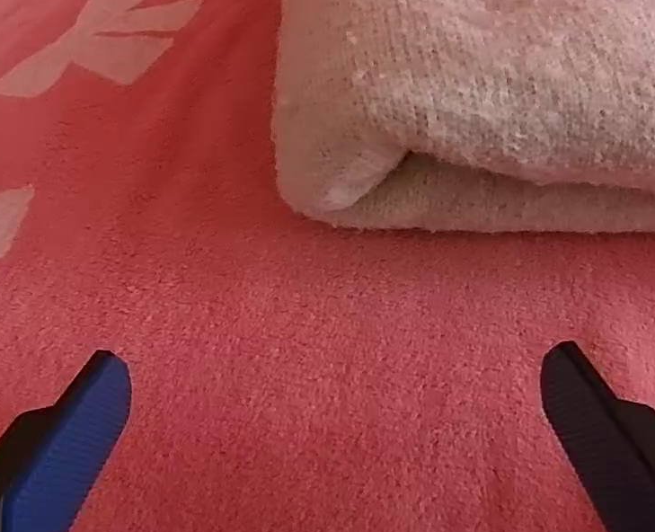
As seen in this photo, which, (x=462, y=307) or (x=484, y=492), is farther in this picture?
(x=462, y=307)

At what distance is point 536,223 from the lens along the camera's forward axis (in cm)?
17.8

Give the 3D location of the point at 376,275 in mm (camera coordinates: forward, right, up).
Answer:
(183, 16, -3)

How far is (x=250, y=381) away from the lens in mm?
163

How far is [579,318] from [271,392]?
0.101 meters

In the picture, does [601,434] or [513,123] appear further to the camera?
[513,123]

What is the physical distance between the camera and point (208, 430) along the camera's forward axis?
154mm

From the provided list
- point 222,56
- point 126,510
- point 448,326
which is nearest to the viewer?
point 126,510

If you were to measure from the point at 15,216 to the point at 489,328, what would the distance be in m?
0.184

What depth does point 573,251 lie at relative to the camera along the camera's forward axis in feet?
0.609

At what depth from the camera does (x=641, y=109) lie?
140 mm

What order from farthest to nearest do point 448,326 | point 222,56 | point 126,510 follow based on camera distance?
point 222,56, point 448,326, point 126,510

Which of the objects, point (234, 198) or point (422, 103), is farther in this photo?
point (234, 198)

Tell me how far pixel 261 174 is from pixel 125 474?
0.121 m

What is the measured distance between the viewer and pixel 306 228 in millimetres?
196

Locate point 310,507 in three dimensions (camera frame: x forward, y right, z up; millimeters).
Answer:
(141, -5, -65)

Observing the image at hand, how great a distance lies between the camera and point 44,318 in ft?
0.574

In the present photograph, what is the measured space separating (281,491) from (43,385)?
0.273 feet

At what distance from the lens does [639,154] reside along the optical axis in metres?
0.142

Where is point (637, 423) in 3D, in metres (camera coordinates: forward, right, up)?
(0.082, 0.052, -0.028)

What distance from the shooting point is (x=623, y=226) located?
0.573 ft

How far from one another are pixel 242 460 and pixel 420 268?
85mm

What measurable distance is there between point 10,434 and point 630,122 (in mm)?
169
